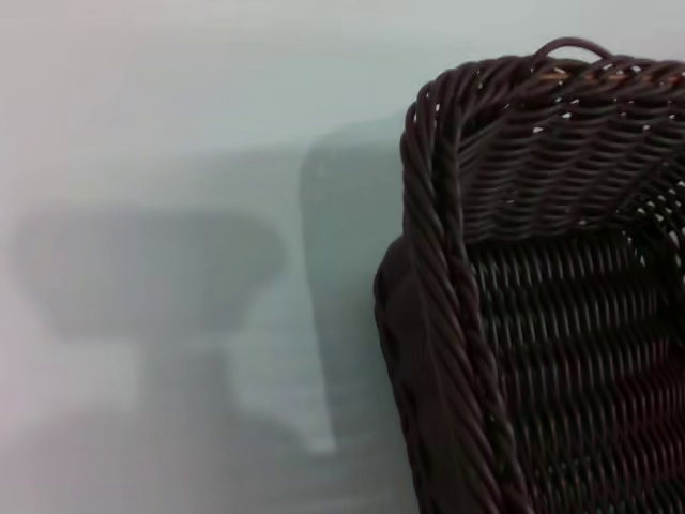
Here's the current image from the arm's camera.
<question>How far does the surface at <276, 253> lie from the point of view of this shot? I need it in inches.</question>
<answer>Roughly 12.4 inches from the viewpoint.</answer>
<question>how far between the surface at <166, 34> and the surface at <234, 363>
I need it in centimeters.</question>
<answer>Around 17.5 centimeters.</answer>
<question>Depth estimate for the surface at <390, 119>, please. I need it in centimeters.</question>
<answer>Looks like 35.8 centimeters.</answer>
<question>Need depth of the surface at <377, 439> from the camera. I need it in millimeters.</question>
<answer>296 millimeters, roughly.</answer>
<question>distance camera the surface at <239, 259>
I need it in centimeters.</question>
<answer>The surface at <239, 259> sits about 30.9 centimeters away.</answer>
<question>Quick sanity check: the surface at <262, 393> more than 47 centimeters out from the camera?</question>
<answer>no</answer>
